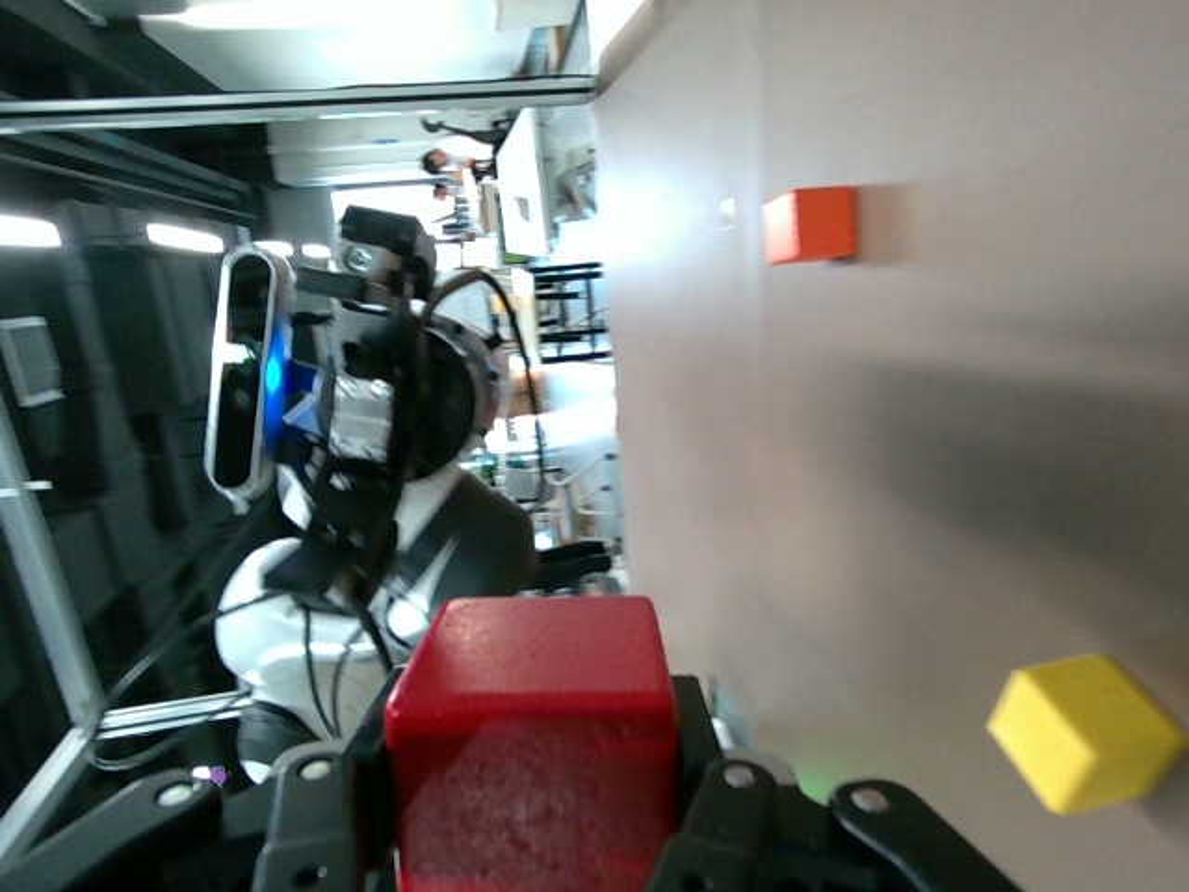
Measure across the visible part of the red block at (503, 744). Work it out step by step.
True size ≈ 4.9 cm
Edge pixels: (389, 744), (675, 744)
Size in pixels = 675 - 389 = 286 px
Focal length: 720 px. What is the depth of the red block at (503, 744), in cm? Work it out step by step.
Distance = focal length × true size / size in pixels = 720 × 4.9 / 286 = 12.3 cm
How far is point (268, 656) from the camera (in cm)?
52.9
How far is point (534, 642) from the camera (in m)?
0.146
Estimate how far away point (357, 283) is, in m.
0.332
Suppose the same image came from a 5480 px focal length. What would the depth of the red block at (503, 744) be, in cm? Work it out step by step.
Distance = focal length × true size / size in pixels = 5480 × 4.9 / 286 = 93.9 cm
